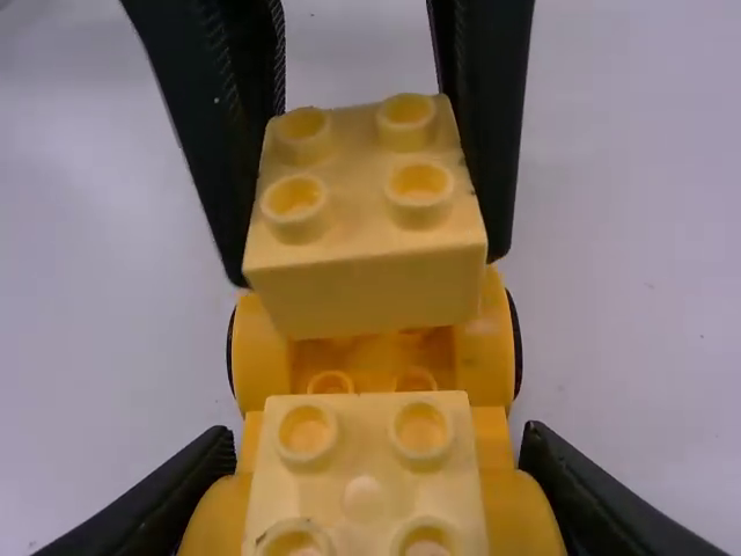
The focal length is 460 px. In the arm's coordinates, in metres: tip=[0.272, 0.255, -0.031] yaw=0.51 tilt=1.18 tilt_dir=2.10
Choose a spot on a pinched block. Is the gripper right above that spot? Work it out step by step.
Pinched block: at (366, 474)
Going straight down, the gripper lands at: (375, 449)
Gap right in the image: about 0.000 m
Gap up in the image: about -0.016 m
Image right, in the arm's axes = (cos(yaw), sin(yaw)) = (cos(0.51), sin(0.51)) = (0.873, 0.488)
Image up, in the arm's axes = (-sin(yaw), cos(yaw)) = (-0.488, 0.873)
Move = gap right * image right + gap up * image up = 0.000 * (0.873, 0.488) + (-0.016) * (-0.488, 0.873) = (0.008, -0.014) m
Target = tip + move = (0.272, 0.255) + (0.008, -0.014) = (0.280, 0.241) m
Distance to move = sqrt(0.008^2 + (-0.014)^2) = 0.016 m
Lined up (within 0.02 m)? 0.016 < 0.02, so yes
